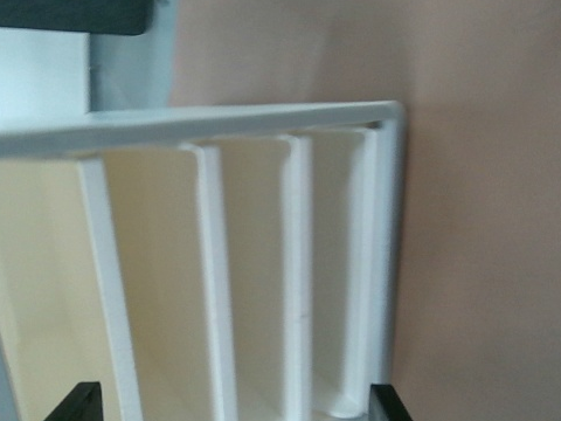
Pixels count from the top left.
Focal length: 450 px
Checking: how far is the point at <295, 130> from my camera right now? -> Around 29.7cm.
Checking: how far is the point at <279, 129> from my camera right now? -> Around 28.4cm.
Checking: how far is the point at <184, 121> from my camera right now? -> Around 24.6cm.
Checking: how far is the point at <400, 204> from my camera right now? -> Around 35.6cm.
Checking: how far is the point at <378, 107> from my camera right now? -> Around 32.2cm.
